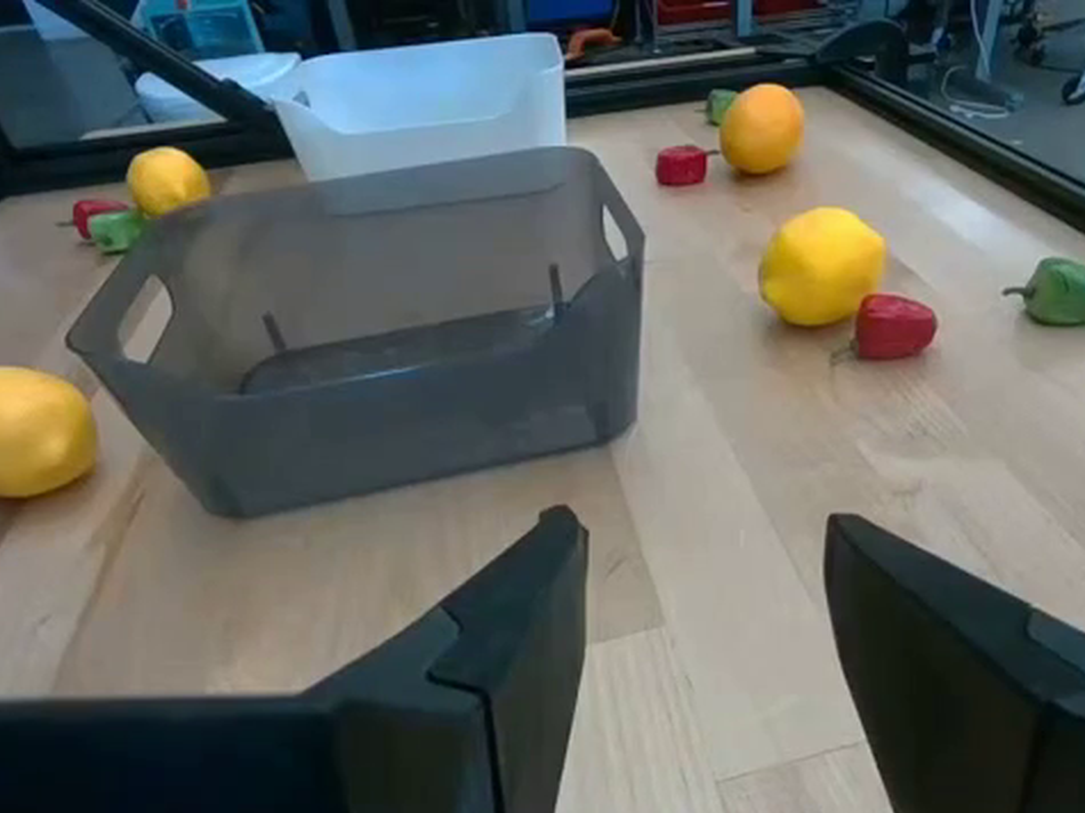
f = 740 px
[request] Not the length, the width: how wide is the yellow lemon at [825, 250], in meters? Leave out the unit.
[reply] 0.057
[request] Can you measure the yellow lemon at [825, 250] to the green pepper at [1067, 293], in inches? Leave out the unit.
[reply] 4.6
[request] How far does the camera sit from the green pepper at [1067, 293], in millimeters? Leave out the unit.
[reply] 339
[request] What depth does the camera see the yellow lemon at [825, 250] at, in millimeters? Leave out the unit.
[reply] 334
